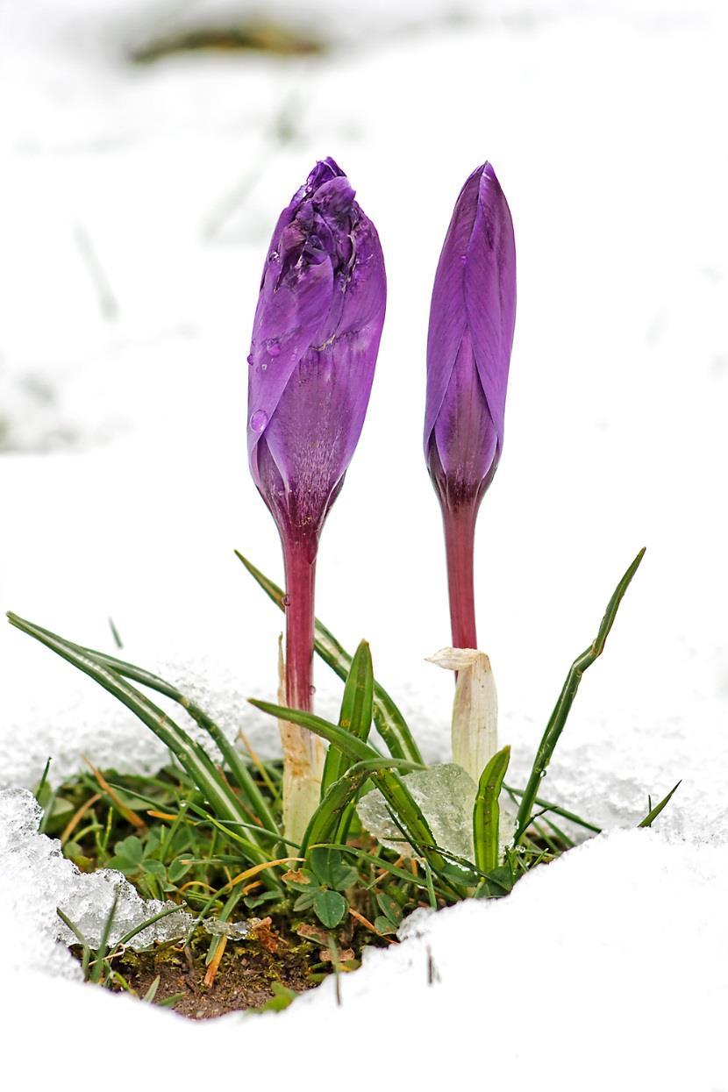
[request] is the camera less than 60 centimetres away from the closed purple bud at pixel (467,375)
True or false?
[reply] True.
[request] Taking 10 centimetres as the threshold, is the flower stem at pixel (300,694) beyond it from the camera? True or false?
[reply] True.
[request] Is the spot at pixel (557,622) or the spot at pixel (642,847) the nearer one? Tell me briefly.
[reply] Going with the spot at pixel (642,847).
